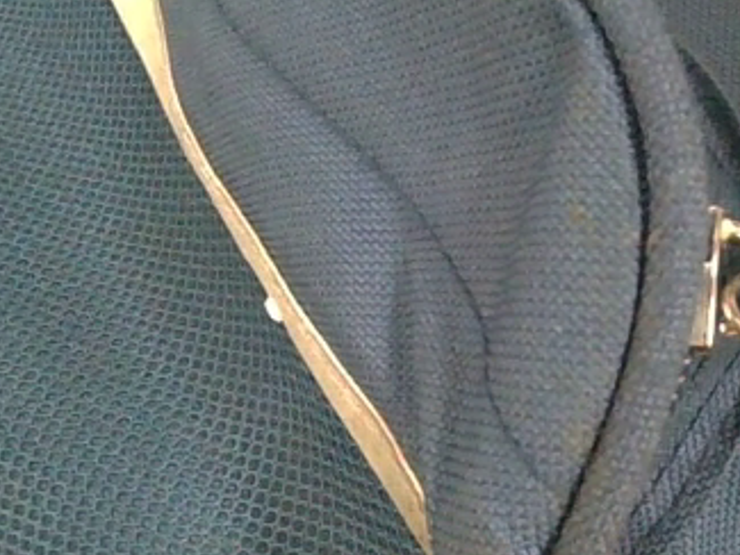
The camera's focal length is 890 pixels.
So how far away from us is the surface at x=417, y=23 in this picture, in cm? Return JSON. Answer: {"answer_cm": 8.3}
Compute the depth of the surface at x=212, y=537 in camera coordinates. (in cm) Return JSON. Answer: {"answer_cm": 11.3}
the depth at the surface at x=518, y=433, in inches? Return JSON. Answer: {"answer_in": 2.8}
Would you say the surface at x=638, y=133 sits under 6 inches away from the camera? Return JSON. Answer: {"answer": true}
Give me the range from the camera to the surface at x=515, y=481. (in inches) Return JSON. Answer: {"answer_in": 2.7}
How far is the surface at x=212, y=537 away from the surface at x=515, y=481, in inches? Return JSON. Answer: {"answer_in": 2.2}
